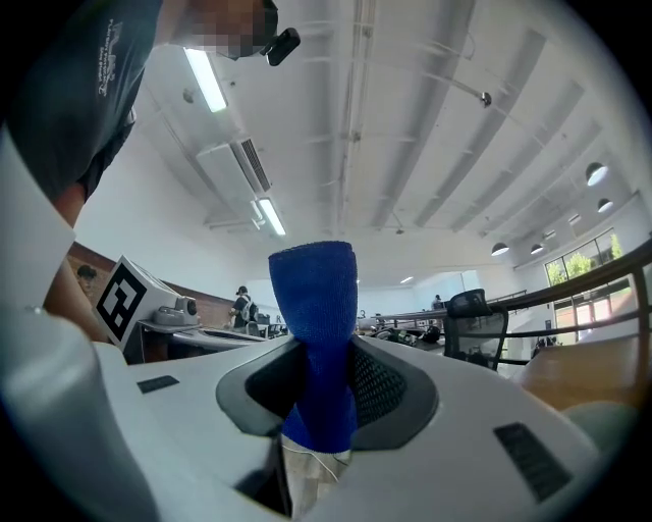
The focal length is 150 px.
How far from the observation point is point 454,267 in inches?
164.17

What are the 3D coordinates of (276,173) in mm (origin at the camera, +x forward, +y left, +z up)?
(2488, 906, 1538)

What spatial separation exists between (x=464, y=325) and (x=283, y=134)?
2.961m

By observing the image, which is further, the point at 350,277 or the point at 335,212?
the point at 335,212

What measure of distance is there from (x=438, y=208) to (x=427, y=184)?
87.8cm

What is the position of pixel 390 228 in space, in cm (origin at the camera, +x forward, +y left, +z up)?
(440.2, -191.2, 92.2)

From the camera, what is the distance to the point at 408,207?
12.131ft

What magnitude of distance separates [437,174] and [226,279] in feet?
18.009

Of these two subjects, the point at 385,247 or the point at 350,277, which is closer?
the point at 350,277

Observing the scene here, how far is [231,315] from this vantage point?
128.80 inches

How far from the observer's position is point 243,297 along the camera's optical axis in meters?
3.623

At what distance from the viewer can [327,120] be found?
1.714 m

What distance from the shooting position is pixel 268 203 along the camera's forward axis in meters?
2.441

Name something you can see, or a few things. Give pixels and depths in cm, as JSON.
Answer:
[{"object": "blue cloth", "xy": [314, 303], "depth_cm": 9.0}]

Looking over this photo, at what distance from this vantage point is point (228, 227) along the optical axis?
10.333ft

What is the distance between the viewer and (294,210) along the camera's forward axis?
134.87 inches

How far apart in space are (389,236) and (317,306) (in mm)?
5054

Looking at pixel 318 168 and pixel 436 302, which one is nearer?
pixel 318 168
